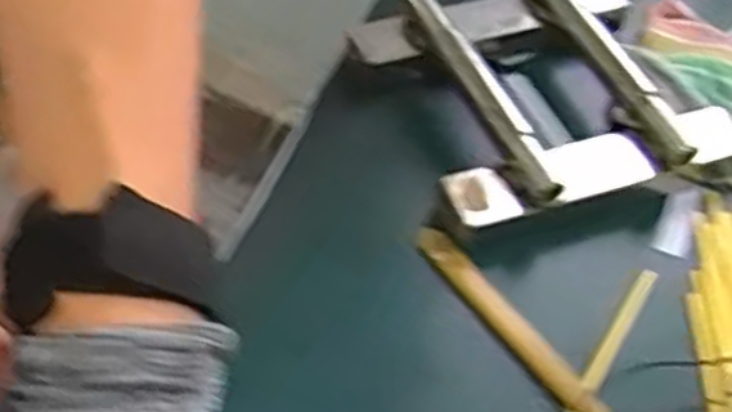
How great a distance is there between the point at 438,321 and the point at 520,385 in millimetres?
54

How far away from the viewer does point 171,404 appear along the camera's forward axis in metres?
0.24

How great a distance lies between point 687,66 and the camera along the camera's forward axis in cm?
65.4

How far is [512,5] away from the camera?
67.1 centimetres

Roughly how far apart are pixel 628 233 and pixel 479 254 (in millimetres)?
107

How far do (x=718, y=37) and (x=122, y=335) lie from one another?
56.4 cm

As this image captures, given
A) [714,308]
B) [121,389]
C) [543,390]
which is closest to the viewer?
[121,389]

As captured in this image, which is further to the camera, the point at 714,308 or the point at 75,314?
the point at 714,308

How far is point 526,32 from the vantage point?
669 millimetres

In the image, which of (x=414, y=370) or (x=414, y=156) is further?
(x=414, y=156)

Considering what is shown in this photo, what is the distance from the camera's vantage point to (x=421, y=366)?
20.18 inches

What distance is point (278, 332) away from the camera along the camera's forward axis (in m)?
0.52

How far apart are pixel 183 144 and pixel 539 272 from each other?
1.156 feet

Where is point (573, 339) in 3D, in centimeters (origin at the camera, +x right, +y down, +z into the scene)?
(11.3, 7.3, 54.0)

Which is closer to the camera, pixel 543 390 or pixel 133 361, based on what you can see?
pixel 133 361

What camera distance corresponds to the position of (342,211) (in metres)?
0.56

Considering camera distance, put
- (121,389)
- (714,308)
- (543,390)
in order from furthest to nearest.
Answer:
(714,308)
(543,390)
(121,389)

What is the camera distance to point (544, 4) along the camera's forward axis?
0.66 m

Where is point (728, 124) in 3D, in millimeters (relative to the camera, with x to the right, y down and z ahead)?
(224, -51, 612)

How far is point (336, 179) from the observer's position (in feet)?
1.89

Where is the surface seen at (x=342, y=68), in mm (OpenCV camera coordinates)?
(-15, -89, 629)

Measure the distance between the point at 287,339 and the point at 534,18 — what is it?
0.961 feet

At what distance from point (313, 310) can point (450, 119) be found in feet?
0.56
